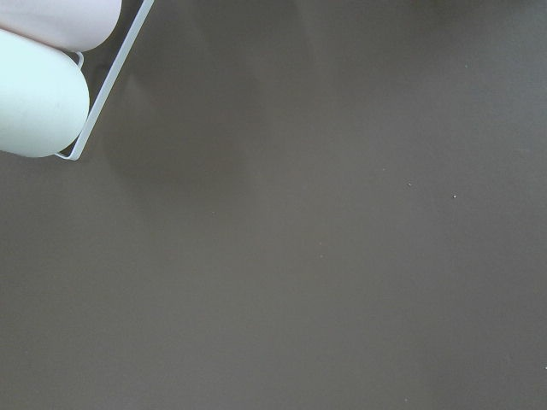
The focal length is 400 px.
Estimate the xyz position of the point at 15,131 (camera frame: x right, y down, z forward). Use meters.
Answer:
(-0.151, -0.045, 0.231)

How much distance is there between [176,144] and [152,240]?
8.7 centimetres

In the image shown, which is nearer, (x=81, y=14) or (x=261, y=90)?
(x=81, y=14)

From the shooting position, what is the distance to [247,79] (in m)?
0.347

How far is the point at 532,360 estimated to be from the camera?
0.361 meters

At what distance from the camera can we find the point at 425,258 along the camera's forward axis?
1.167 ft

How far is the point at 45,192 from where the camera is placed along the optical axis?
1.138 feet

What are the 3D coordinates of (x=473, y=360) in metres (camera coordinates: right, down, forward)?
(0.182, 0.140, 0.360)

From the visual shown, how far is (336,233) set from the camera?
35.3cm

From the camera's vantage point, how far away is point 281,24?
1.134ft

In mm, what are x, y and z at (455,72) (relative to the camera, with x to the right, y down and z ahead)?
(160, -119, 350)

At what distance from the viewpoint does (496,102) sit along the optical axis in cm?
35.2

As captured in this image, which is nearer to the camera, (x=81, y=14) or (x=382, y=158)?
(x=81, y=14)

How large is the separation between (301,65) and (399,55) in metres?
0.087

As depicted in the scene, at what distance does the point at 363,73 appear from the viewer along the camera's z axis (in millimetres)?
349

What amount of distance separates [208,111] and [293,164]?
0.286 feet

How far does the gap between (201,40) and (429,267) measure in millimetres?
284

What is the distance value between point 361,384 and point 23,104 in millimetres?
339

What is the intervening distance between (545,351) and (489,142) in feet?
0.652

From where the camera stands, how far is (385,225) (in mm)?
354
